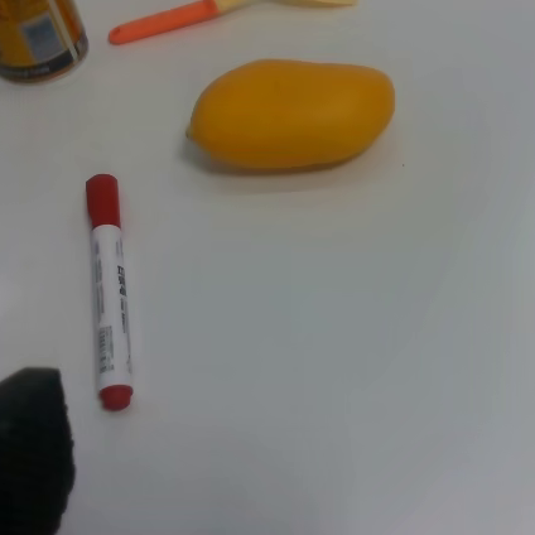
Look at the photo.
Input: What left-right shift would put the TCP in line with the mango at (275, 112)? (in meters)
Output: Roughly 0.049 meters to the left.
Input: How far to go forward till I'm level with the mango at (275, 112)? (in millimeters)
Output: I'd say 334 millimeters.
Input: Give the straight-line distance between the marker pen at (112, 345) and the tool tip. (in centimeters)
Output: Distance is 31.9 centimeters.
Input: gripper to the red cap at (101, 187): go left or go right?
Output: I'd say left.
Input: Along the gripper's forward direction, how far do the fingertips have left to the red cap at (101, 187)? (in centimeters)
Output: Around 33.2 centimeters forward.
